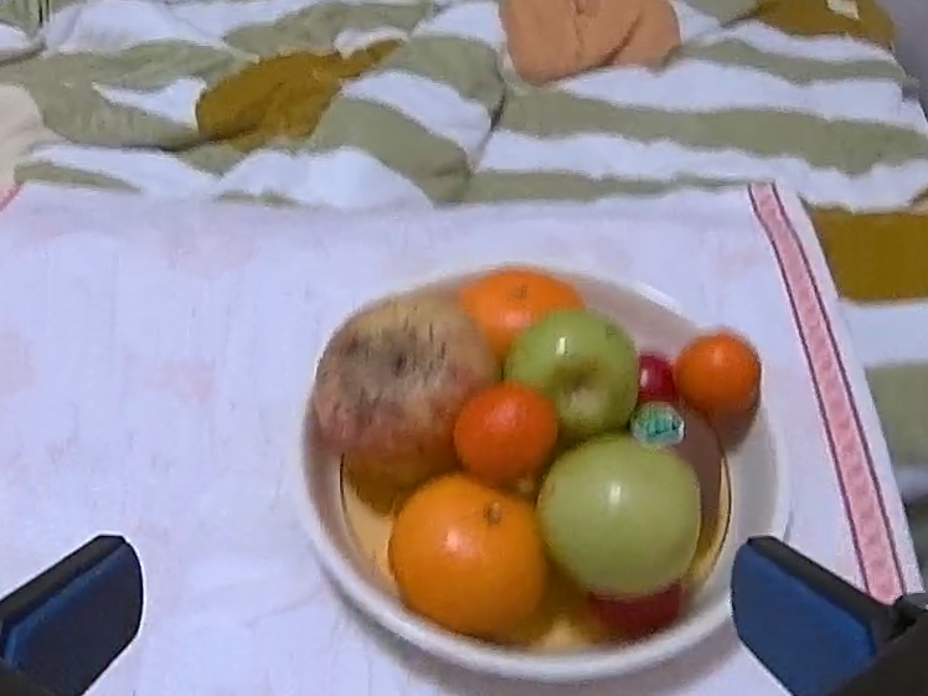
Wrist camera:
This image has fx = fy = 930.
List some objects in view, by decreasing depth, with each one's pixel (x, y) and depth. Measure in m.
1. orange fruit: [503, 303], 0.393 m
2. white bowl: [756, 465], 0.368 m
3. orange fruit: [717, 374], 0.366 m
4. green apple: [587, 364], 0.339 m
5. orange fruit: [505, 434], 0.316 m
6. orange fruit: [467, 556], 0.308 m
7. green apple: [622, 515], 0.295 m

